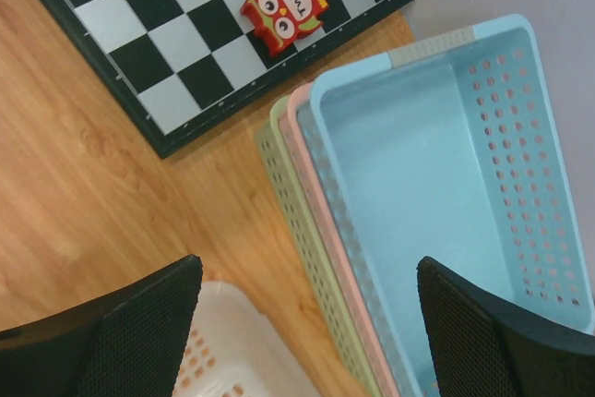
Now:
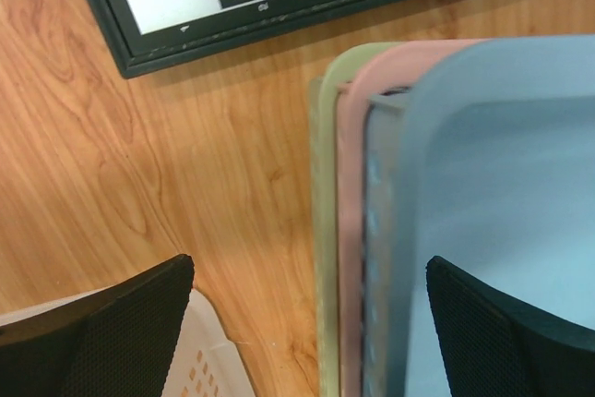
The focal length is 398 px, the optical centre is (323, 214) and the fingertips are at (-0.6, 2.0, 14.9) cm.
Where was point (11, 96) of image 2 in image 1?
[95, 194]
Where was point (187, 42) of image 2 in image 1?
[189, 131]
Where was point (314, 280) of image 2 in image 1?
[298, 254]
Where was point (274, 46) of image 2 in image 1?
[229, 123]
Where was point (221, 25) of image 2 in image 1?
[204, 118]
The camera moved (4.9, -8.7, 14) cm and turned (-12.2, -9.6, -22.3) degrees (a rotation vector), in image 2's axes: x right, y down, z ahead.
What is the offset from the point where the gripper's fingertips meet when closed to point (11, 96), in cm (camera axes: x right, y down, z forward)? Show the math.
Same point in image 1: (95, 194)
Lens distortion: small
Corrected for the turn = (95, 194) rotated by (12.2, 9.6, 22.3) degrees = (205, 41)
Shift in x = 205 - 11 = 194 px
Pixels from centre = 205 - 323 = -118 px
Depth = (focal length × move right - pixels from centre × move ahead) / shift = (398 × 4.9 - (-118) × 14) / 194 = (1950.2 - (-1652)) / 194 = 3602.2 / 194 = 18.6 cm
Right of the camera ≈ -14.8 cm
Down from the camera ≈ -5.6 cm
Offset = (right, down, depth) - fingertips = (-14.8, -5.6, 18.6) - (-0.6, 2.0, 14.9) = (-14.2, -7.6, 3.7) cm
Between the fingers? no
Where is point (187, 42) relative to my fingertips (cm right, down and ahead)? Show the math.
Same point in image 1: (189, 131)
Lens distortion: small
Corrected for the turn = (189, 131) rotated by (12.2, 9.6, 22.3) degrees = (310, 8)
Shift in x = 310 - 187 = 123 px
Pixels from centre = 310 - 323 = -13 px
Depth = (focal length × move right - pixels from centre × move ahead) / shift = (398 × 4.9 - (-13) × 14) / 123 = (1950.2 - (-182)) / 123 = 2132.2 / 123 = 17.3 cm
Right of the camera ≈ -6.0 cm
Down from the camera ≈ -7.6 cm
Offset = (right, down, depth) - fingertips = (-6.0, -7.6, 17.3) - (-0.6, 2.0, 14.9) = (-5.4, -9.6, 2.4) cm
Between the fingers? no
